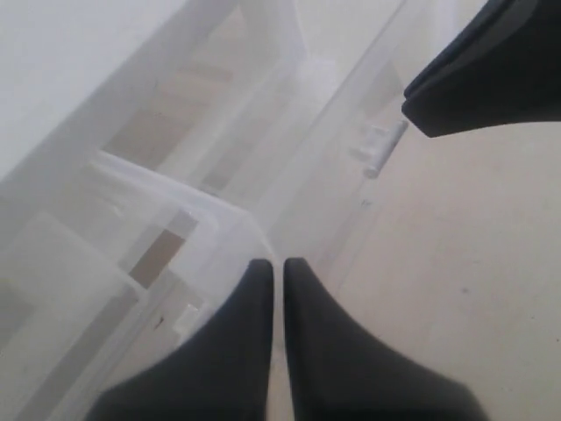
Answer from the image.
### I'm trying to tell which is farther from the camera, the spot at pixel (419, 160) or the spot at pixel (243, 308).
spot at pixel (419, 160)

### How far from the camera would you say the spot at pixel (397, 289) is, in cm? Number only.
31.9

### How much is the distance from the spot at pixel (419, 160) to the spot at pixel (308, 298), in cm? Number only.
31.9

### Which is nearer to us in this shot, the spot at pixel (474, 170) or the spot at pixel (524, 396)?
spot at pixel (524, 396)

